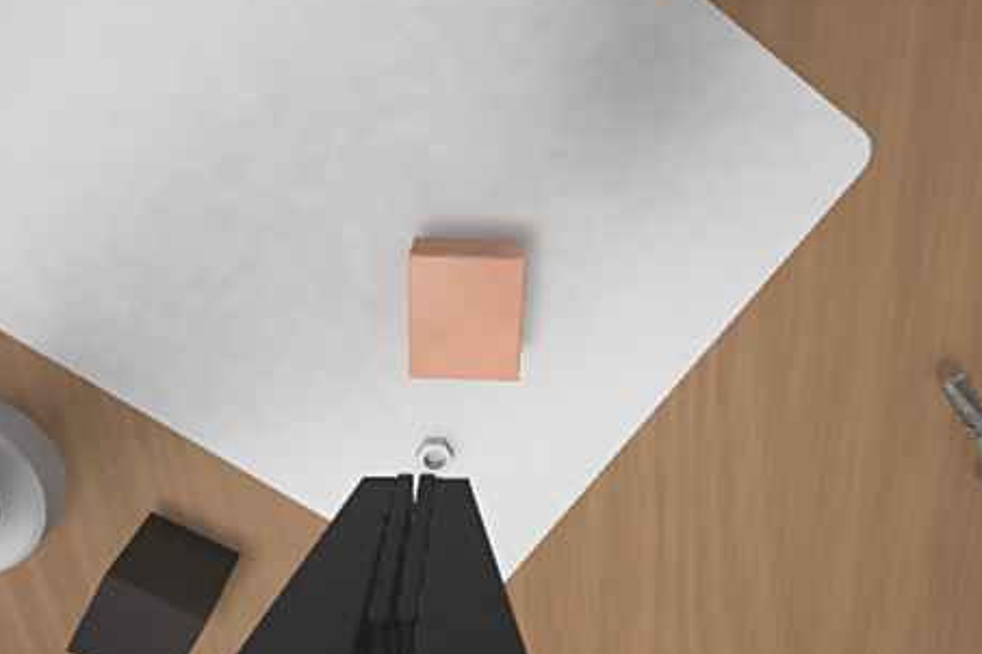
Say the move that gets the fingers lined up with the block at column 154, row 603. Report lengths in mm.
Left: 135 millimeters and down: 157 millimeters.

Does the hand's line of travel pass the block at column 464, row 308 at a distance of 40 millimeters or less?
Yep.

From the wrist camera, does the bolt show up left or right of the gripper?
Right.

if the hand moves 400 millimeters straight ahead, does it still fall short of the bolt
Nope.

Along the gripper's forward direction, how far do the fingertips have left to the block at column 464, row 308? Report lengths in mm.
Around 187 millimeters.

